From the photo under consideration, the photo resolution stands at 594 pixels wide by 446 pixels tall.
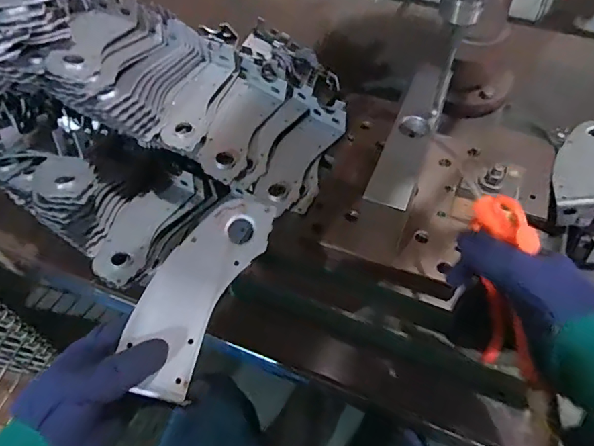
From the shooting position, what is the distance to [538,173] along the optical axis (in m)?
0.57

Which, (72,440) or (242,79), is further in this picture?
(242,79)

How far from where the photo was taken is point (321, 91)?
70.4 centimetres

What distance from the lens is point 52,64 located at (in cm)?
51.2

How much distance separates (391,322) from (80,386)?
12.68 inches

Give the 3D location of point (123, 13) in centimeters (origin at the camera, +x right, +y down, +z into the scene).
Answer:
(-23.2, -28.1, 63.3)

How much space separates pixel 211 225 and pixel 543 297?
257 mm

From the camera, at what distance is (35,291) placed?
137.2 centimetres

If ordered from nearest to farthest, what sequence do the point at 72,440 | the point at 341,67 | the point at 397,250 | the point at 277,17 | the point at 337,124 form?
the point at 72,440, the point at 397,250, the point at 337,124, the point at 341,67, the point at 277,17

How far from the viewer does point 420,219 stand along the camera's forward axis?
0.51 meters

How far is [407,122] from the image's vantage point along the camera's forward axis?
1.568 ft

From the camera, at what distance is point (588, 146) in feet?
1.94

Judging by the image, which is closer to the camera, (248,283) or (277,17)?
(248,283)

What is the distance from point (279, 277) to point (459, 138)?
298 millimetres

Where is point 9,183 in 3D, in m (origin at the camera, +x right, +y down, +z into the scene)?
(-0.354, -0.048, 0.585)

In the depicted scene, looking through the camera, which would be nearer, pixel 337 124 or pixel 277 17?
pixel 337 124

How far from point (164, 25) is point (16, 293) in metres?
1.06

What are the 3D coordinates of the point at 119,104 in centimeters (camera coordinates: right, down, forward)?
(-20.1, -13.4, 53.5)

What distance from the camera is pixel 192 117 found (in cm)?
58.5

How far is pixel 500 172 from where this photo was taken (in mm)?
501

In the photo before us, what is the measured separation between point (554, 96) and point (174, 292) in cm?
69.1

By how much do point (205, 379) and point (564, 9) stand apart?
4.016ft

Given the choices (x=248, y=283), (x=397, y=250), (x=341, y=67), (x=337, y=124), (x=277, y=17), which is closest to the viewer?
(x=397, y=250)
